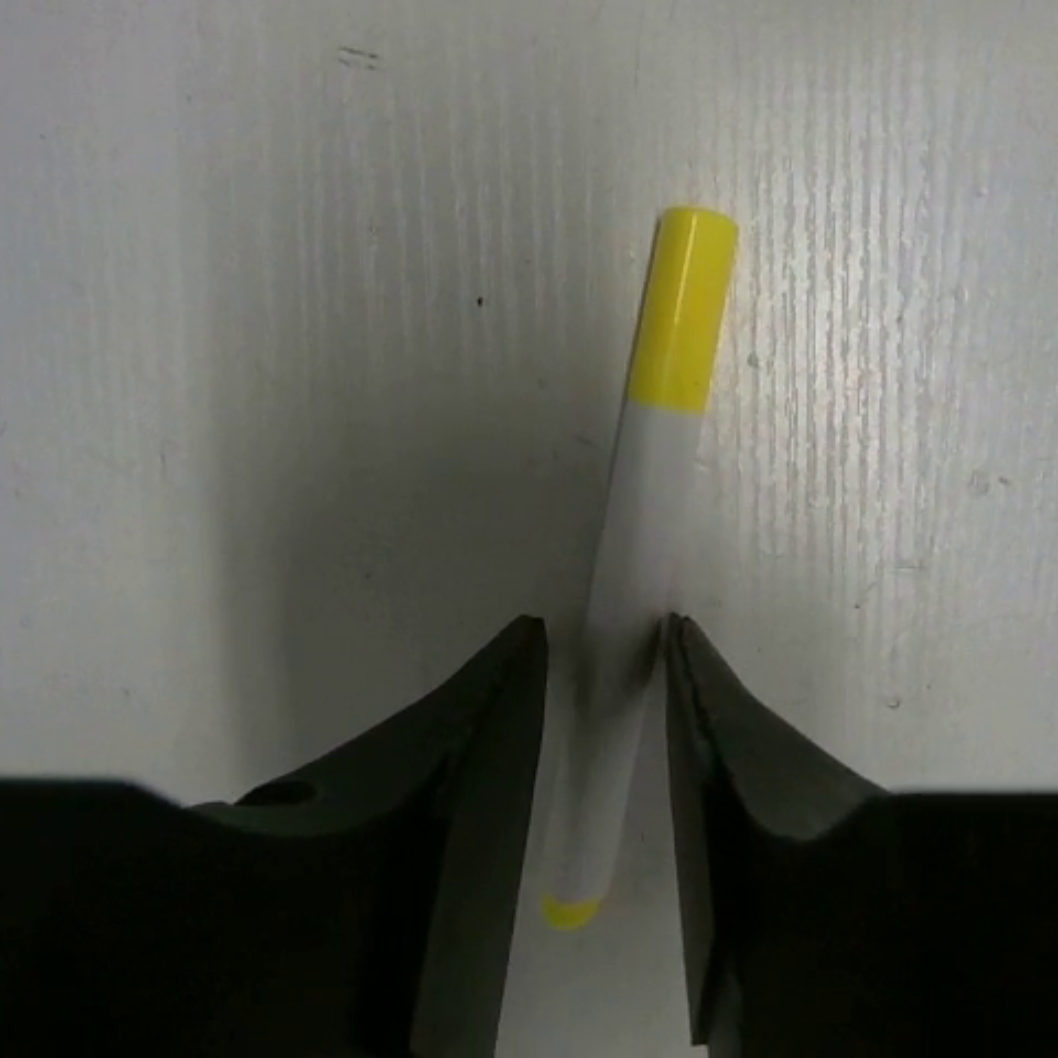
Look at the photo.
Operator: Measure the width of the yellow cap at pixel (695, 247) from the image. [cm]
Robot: 1.2 centimeters
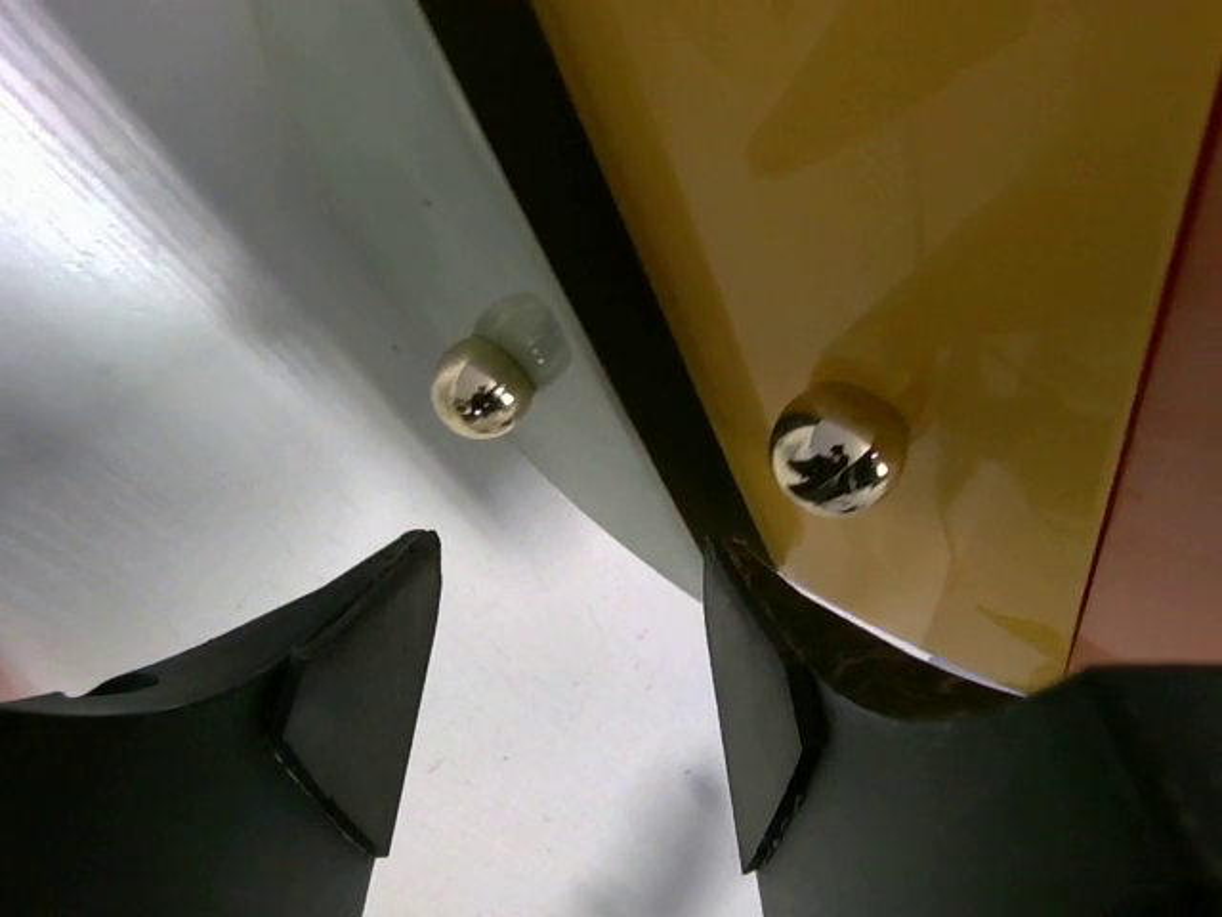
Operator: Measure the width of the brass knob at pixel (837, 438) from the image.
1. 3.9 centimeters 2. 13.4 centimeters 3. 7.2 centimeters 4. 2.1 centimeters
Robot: 4. 2.1 centimeters
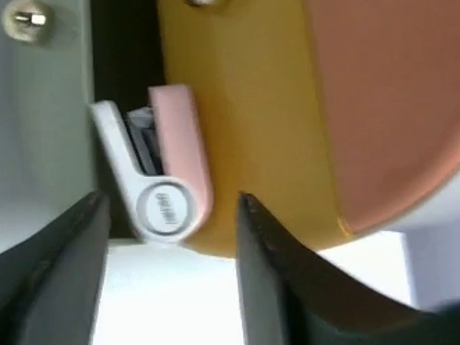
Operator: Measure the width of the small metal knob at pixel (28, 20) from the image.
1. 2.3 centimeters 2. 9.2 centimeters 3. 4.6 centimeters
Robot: 1. 2.3 centimeters
